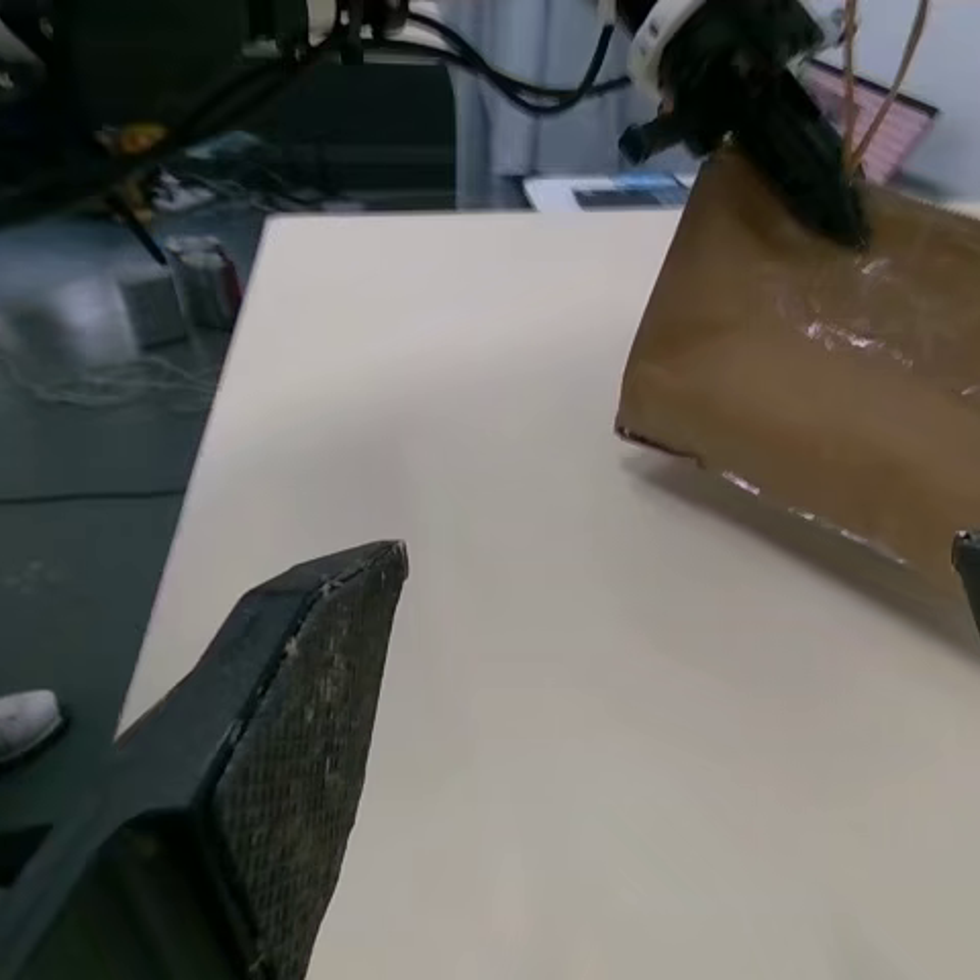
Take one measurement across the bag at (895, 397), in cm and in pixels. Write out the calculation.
Real span ≈ 12.8 cm
Edges: (843, 530), (966, 217)
Span in the image = √((966 − 843)² + (530 − 217)²) = 336 px
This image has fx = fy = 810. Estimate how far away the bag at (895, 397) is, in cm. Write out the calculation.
Distance = focal length × real span / span in the image = 810 × 12.8 / 336 = 30.9 cm
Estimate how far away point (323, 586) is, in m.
0.079
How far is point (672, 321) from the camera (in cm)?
34.7
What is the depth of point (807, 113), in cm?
30.8
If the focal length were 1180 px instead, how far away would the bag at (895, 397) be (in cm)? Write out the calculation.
Distance = focal length × real span / span in the image = 1180 × 12.8 / 336 = 45.0 cm
